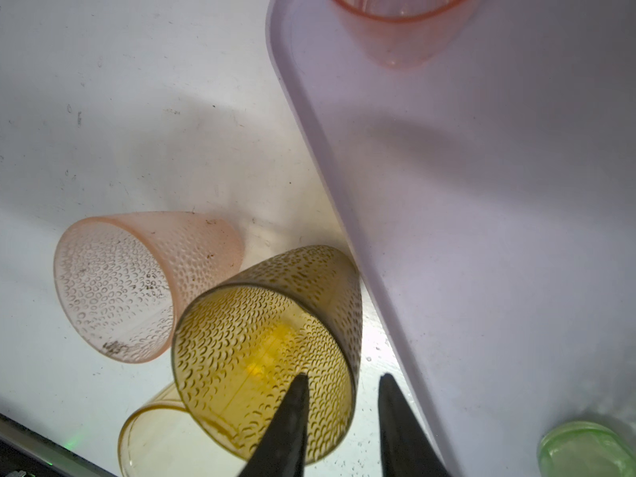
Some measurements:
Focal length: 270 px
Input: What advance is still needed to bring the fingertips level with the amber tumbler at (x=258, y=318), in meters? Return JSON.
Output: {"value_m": 0.063}
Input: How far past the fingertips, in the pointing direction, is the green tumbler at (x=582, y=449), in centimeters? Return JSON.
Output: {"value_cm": 2.6}
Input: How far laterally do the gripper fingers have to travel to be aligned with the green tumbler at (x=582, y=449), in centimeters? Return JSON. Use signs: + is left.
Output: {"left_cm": -14.5}
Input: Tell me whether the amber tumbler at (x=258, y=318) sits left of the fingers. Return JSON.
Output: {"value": true}
